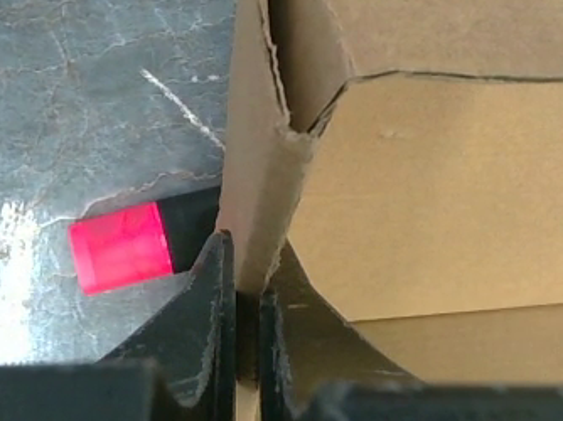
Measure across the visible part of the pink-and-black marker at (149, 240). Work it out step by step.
True span ~ 2.6 cm
Edge pixels: (141, 206), (159, 276)
Span in the image = sqrt((159 - 141)**2 + (276 - 206)**2) = 72 px
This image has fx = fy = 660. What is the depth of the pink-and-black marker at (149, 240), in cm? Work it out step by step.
Distance = focal length * true span / span in the image = 660 * 2.6 / 72 = 23.8 cm
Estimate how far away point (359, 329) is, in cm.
25.1
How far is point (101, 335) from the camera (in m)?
0.243
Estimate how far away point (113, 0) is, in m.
0.249
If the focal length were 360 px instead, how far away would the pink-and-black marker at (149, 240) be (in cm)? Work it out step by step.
Distance = focal length * true span / span in the image = 360 * 2.6 / 72 = 13.0 cm
